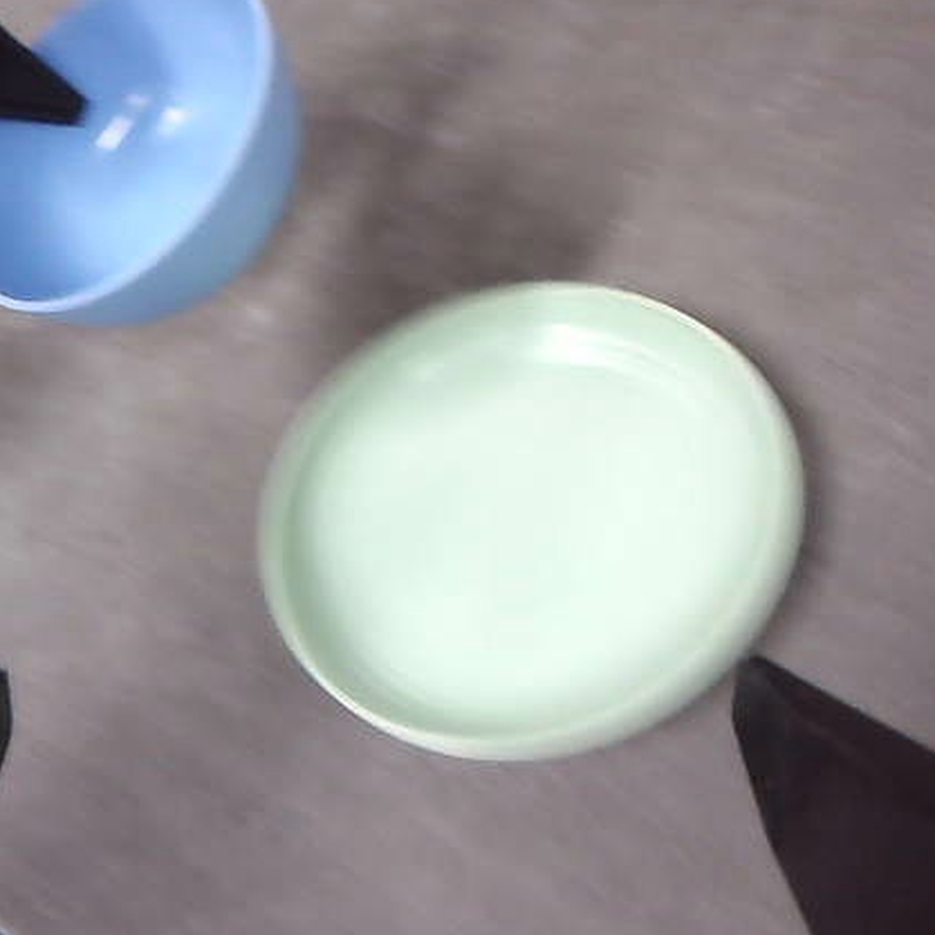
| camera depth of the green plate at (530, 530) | 396 mm |
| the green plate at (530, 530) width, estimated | 203 mm |
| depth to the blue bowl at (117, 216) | 440 mm |
